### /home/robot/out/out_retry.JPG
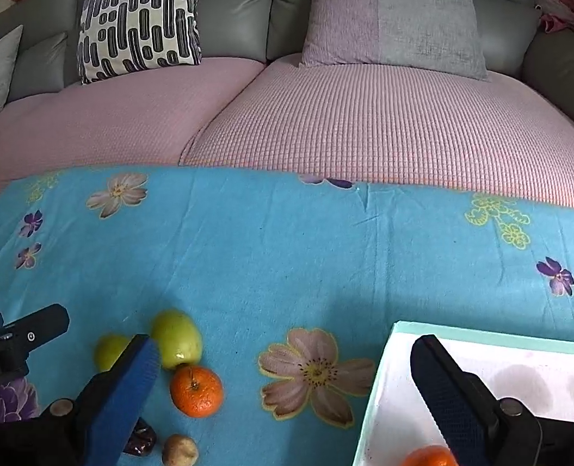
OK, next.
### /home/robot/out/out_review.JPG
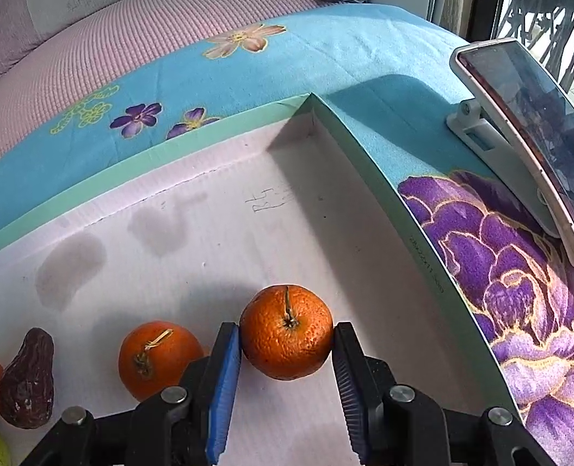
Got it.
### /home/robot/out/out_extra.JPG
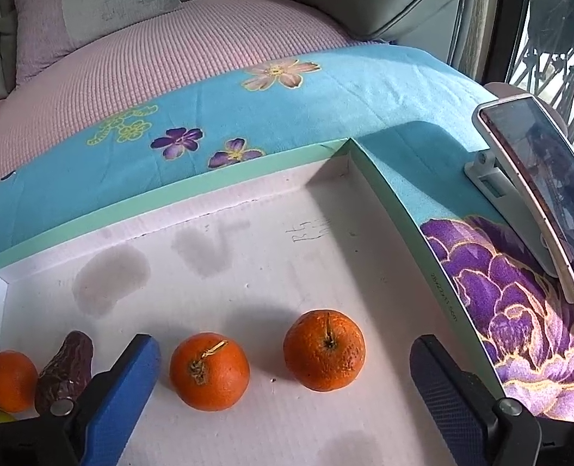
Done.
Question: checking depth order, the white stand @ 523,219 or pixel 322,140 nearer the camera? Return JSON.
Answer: {"result": "white stand @ 523,219"}

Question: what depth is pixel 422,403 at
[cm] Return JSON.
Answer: {"result_cm": 13.2}

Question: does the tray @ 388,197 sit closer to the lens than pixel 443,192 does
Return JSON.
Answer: {"result": true}

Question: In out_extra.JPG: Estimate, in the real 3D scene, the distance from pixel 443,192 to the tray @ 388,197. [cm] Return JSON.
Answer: {"result_cm": 5.7}

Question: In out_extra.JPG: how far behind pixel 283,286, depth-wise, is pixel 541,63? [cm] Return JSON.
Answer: {"result_cm": 62.4}

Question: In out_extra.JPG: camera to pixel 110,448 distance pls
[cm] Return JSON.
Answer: {"result_cm": 6.5}

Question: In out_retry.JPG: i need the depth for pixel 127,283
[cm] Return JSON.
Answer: {"result_cm": 27.7}

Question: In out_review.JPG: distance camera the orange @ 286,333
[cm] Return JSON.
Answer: {"result_cm": 10.9}

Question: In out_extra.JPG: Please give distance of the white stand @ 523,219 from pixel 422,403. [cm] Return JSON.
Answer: {"result_cm": 14.1}

